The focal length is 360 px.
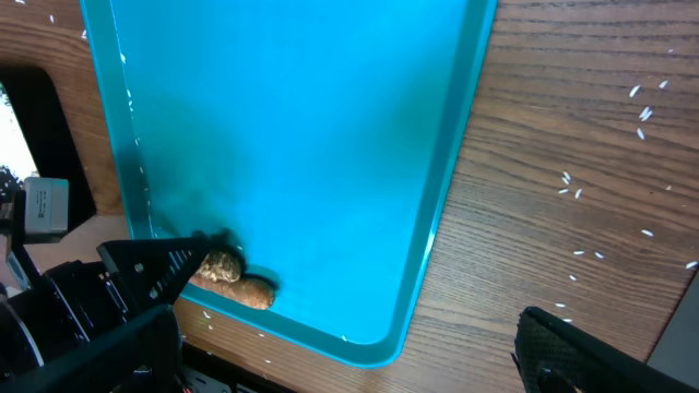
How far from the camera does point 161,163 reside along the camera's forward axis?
0.335 m

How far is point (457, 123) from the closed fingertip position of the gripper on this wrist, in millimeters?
157

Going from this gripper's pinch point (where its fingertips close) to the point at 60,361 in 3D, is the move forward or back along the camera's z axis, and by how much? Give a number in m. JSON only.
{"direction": "back", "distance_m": 0.031}

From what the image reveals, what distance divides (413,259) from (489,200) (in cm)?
7.4

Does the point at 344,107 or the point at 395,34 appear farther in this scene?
the point at 344,107

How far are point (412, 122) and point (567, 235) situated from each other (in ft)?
0.415

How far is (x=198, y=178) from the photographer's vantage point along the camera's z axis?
0.326m

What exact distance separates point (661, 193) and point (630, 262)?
0.049 metres

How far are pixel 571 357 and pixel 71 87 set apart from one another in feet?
1.423

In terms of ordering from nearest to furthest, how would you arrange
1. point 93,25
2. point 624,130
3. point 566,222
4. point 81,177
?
point 624,130 → point 566,222 → point 93,25 → point 81,177

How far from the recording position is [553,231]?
0.235m

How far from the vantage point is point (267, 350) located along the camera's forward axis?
405 mm

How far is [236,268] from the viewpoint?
0.335 meters

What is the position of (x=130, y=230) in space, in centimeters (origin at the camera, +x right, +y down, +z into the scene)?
(-22.7, 3.8, 37.1)

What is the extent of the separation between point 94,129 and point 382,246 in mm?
309

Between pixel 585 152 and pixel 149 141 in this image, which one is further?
pixel 149 141

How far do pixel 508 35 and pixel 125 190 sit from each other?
355 mm

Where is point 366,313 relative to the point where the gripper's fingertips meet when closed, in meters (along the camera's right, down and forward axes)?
(0.018, 0.073, 0.228)

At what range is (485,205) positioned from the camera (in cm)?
24.4

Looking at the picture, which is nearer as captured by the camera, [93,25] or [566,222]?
[566,222]

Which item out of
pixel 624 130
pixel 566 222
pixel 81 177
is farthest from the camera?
pixel 81 177

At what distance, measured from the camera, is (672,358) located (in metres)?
0.230

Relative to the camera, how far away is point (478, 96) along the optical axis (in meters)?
0.218

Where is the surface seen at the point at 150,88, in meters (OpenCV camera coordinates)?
(-0.169, -0.091, 0.303)

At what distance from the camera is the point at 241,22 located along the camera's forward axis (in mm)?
249

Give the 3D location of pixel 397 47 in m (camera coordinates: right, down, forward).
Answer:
(0.032, -0.092, 0.220)

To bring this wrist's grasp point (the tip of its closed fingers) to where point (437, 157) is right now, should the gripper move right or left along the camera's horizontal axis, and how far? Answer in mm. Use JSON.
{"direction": "right", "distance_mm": 61}
